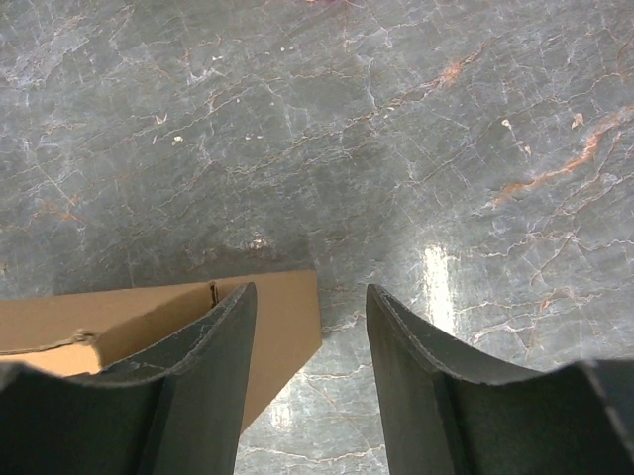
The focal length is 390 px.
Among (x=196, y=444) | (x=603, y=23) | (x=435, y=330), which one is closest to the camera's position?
(x=196, y=444)

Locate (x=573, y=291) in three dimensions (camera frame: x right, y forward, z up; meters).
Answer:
(0.189, 0.281, -0.039)

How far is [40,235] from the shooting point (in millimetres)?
369

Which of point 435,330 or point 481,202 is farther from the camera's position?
point 481,202

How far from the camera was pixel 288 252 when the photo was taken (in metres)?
0.32

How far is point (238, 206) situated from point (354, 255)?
0.11 metres

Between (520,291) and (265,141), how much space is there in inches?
9.10

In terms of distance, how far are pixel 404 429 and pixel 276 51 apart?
30.6 centimetres

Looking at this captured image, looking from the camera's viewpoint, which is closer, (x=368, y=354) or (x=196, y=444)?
(x=196, y=444)

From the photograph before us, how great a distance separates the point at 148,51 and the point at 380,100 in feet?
0.69

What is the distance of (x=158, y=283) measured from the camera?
13.61 inches

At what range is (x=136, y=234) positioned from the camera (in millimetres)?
348

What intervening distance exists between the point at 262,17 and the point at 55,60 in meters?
0.20

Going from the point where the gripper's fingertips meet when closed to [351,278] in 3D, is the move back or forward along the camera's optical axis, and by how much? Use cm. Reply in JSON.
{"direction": "forward", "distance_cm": 16.3}

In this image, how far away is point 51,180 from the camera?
0.36 m

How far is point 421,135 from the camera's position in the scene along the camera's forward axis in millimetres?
297

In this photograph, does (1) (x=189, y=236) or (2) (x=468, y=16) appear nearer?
(2) (x=468, y=16)

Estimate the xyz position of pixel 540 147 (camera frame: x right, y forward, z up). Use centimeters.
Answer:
(16.5, 28.1, 6.6)

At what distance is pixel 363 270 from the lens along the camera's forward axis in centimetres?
31.0

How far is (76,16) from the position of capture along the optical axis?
350 millimetres

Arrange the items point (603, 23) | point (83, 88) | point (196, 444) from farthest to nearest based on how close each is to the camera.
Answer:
point (83, 88)
point (603, 23)
point (196, 444)

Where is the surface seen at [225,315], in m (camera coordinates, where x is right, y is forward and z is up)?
(-0.025, 0.109, -0.022)

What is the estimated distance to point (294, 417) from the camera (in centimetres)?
32.6

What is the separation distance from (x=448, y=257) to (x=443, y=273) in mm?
13

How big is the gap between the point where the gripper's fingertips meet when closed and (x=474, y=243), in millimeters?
189

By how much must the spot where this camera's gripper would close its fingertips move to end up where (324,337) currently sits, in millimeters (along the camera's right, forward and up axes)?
(9, 170, -61)

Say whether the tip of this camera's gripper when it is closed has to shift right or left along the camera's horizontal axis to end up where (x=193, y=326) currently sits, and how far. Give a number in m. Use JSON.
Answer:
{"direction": "left", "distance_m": 0.030}
